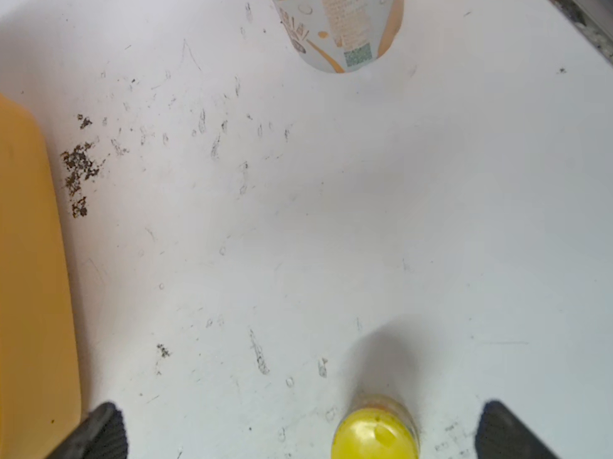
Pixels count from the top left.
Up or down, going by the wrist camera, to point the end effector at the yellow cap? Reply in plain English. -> It has to go down to point at the yellow cap.
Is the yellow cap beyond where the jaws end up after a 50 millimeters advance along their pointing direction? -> No
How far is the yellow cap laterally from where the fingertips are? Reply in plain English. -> 26 millimeters to the right to line up with the yellow cap.
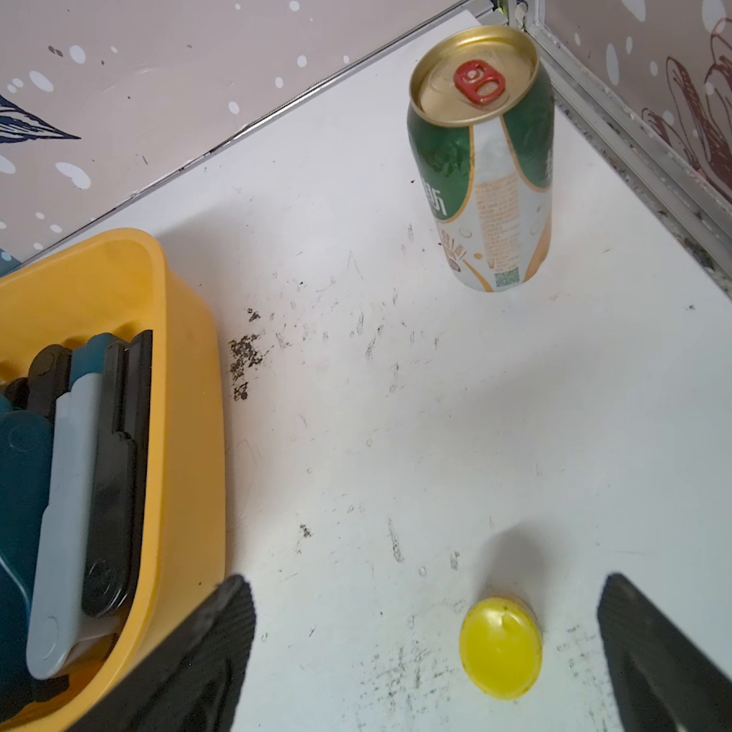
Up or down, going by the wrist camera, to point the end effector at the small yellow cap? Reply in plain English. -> It has to go down to point at the small yellow cap.
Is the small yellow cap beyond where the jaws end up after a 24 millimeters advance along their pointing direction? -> Yes
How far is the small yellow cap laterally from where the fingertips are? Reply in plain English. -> 29 millimeters to the right to line up with the small yellow cap.
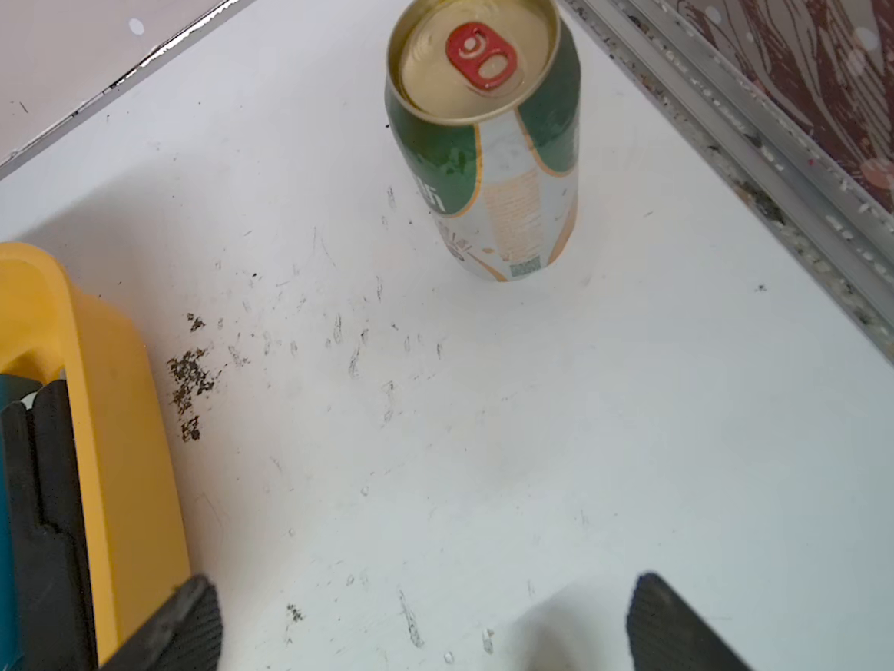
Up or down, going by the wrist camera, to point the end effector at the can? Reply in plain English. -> It has to go up to point at the can.
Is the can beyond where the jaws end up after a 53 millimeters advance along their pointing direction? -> Yes
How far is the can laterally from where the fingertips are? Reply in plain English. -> 17 millimeters to the right to line up with the can.
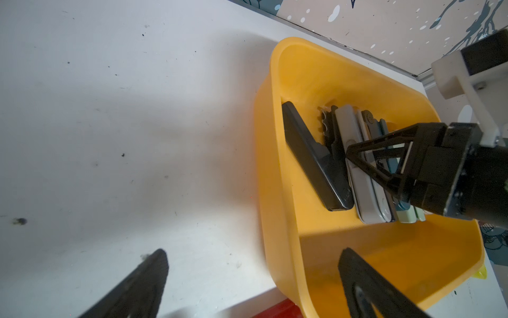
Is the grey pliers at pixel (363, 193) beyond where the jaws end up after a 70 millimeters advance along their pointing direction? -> Yes
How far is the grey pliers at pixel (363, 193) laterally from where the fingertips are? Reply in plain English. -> 130 millimeters to the right to line up with the grey pliers at pixel (363, 193).
